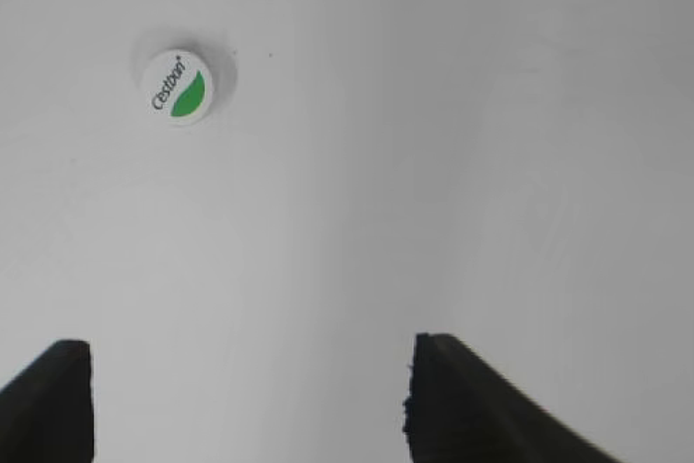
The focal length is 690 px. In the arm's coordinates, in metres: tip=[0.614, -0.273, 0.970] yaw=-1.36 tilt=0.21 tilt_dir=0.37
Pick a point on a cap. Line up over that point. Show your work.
Cap: pixel (177, 84)
Where the gripper would land: (261, 208)
Offset right in the picture ~ -0.035 m
Offset up in the picture ~ 0.052 m
Picture right, in the arm's axes = (cos(yaw), sin(yaw)) = (cos(-1.36), sin(-1.36)) = (0.209, -0.978)
Picture up, in the arm's axes = (-sin(yaw), cos(yaw)) = (0.978, 0.209)
Move = offset right * picture right + offset up * picture up = -0.035 * (0.209, -0.978) + 0.052 * (0.978, 0.209) = (0.044, 0.045) m
Target = tip + move = (0.614, -0.273) + (0.044, 0.045) = (0.658, -0.228) m
Distance to move = sqrt(0.044**2 + 0.045**2) = 0.063 m
Lined up already (within 0.02 m)? 0.063 >= 0.02, so no
